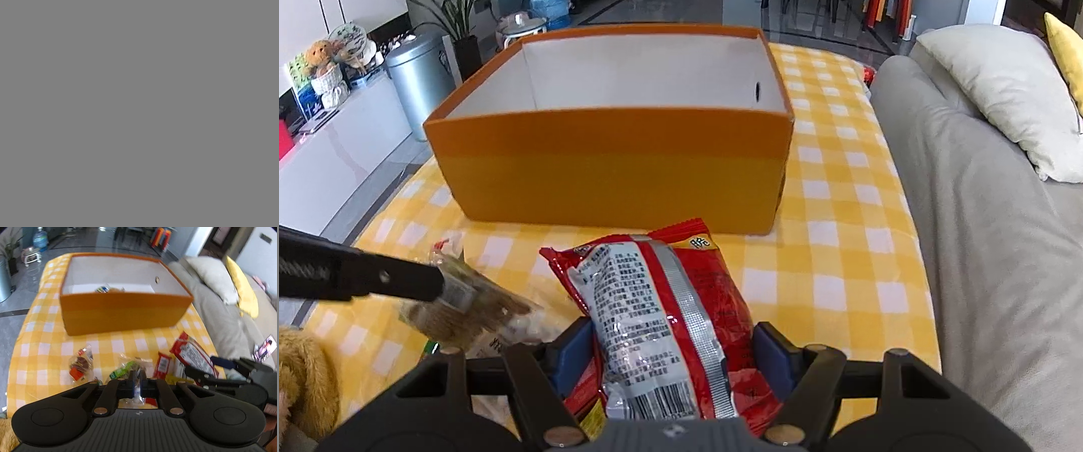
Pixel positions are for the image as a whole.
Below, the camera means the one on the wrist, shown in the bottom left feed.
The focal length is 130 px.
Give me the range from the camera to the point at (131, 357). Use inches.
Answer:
Approximately 11.0 in.
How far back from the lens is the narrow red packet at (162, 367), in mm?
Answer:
Approximately 269 mm.
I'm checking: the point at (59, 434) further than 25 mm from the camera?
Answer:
Yes.
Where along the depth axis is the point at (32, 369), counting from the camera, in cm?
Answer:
Approximately 19.3 cm.
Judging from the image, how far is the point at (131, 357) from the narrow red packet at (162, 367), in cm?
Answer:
Approximately 6.9 cm.
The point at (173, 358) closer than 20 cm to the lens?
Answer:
No.
